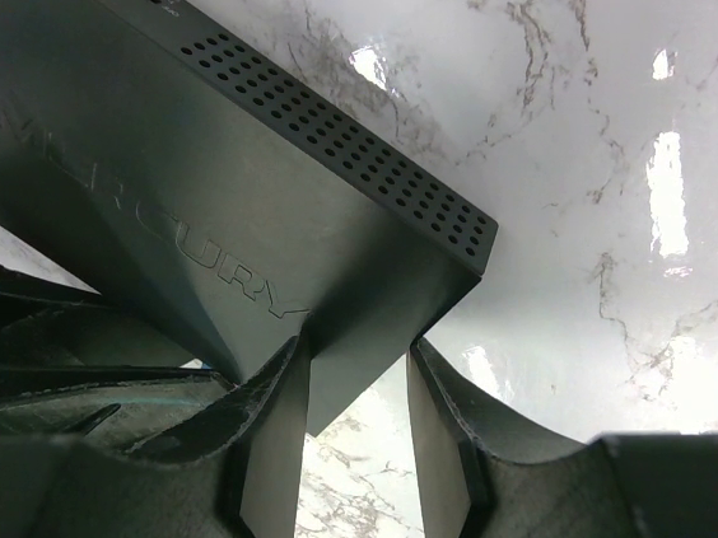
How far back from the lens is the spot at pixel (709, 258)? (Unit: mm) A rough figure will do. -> 117mm.
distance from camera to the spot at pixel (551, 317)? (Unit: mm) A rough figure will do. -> 143mm.
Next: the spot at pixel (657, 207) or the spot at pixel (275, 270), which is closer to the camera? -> The spot at pixel (657, 207).
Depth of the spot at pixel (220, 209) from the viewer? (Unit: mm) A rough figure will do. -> 131mm.
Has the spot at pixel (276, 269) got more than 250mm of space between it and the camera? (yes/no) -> No.
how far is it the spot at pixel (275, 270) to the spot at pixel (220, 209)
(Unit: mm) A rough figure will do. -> 22mm.
